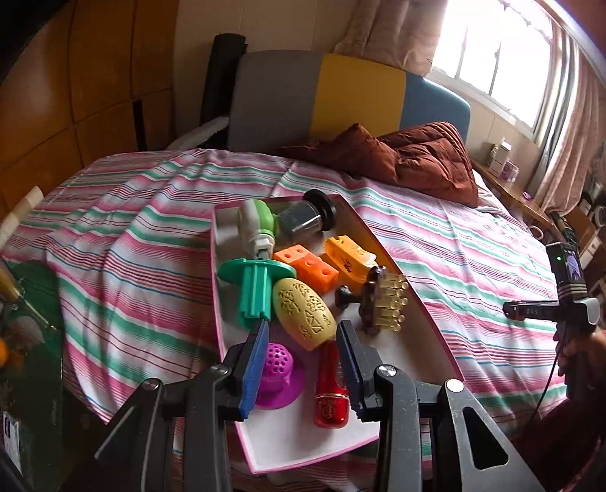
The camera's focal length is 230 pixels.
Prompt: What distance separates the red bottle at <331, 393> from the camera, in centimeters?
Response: 14.4 centimetres

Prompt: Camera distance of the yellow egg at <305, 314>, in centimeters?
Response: 18.5 centimetres

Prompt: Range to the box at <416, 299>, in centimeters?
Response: 21.0 centimetres

